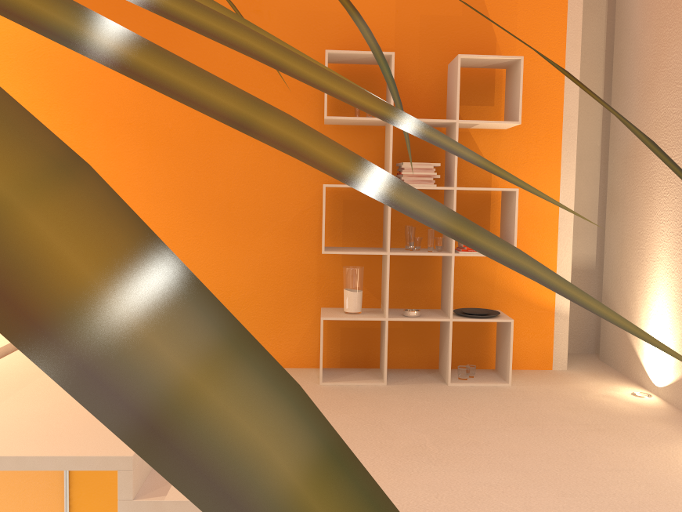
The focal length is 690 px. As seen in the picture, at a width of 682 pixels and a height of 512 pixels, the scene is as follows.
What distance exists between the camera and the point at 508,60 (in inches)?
164

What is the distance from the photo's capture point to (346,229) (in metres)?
4.56

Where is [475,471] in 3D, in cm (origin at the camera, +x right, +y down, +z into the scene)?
(57, 92, 296)

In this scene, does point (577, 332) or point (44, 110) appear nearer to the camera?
point (44, 110)

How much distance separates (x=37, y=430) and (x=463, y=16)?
3.44 metres

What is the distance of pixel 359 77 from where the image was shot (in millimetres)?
4465

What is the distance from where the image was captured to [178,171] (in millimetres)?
4497

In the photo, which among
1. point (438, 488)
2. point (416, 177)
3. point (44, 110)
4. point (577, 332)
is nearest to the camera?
point (438, 488)

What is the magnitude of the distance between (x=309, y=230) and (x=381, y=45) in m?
1.29

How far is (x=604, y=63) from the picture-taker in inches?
196

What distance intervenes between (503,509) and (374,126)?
2.63 meters

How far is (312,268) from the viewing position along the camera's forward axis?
4.57 meters

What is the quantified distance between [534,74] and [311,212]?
5.64 feet

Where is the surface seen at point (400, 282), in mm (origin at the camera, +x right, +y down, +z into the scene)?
(395, 176, 4597)

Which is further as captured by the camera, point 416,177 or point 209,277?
point 209,277

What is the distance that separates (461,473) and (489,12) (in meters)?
2.95

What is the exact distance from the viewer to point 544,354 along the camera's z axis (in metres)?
4.67

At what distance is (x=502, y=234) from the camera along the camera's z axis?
4.47 meters

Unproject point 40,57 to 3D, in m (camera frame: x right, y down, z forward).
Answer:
(-1.89, -1.25, 4.41)

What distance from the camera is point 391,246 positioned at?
4573 millimetres

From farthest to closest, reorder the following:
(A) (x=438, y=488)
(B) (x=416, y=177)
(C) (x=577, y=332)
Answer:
(C) (x=577, y=332)
(B) (x=416, y=177)
(A) (x=438, y=488)

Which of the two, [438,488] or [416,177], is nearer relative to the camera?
[438,488]

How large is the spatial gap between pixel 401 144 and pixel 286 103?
791 millimetres
